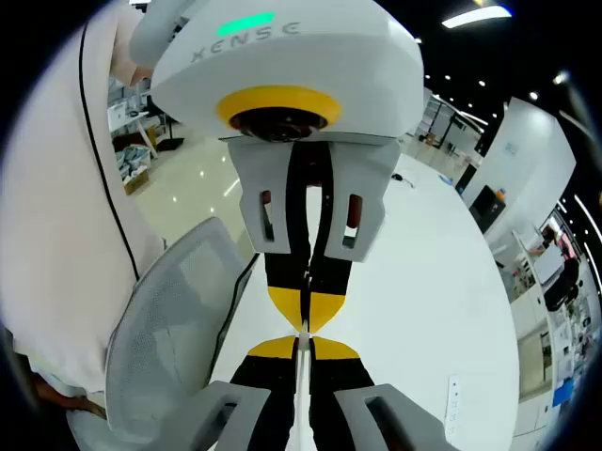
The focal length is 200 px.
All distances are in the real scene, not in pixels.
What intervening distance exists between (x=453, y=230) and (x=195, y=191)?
2.285 m

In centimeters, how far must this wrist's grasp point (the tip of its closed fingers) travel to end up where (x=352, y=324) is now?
32.5

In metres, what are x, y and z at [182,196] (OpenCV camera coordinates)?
(-1.272, -0.483, 1.814)

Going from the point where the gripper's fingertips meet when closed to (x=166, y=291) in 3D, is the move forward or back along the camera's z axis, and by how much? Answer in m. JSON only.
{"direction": "forward", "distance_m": 0.141}

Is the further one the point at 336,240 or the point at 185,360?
the point at 185,360

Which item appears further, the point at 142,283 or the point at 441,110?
the point at 441,110

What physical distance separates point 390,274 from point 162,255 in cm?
55.1

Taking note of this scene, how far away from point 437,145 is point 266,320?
6.675m

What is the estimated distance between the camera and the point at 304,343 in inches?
4.21

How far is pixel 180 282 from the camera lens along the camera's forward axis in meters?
0.298

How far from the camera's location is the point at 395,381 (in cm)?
32.6

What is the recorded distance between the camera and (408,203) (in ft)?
2.697

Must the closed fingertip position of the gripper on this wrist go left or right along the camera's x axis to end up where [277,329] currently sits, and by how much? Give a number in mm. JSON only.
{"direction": "left", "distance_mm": 62}

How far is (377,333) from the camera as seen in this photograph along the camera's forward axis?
402 millimetres

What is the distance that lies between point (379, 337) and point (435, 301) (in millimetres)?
249

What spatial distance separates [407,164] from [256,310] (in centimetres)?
137.9

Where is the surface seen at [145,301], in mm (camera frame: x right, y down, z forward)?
(-243, 92, 228)

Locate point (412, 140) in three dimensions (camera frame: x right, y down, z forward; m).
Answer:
(3.285, -3.026, 4.689)

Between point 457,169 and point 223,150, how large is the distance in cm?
542.2

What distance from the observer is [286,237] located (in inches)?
4.00

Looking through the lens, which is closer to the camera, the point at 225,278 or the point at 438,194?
the point at 225,278

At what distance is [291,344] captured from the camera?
0.301 feet

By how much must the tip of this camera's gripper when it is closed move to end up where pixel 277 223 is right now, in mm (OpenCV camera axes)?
(-24, -65, -27)

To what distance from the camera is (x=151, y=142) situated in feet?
7.108

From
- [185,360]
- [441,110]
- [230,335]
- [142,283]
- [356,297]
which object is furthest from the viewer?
[441,110]

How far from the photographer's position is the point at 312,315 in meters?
0.119

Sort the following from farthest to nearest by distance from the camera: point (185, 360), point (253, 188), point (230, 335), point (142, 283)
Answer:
point (230, 335) → point (185, 360) → point (142, 283) → point (253, 188)
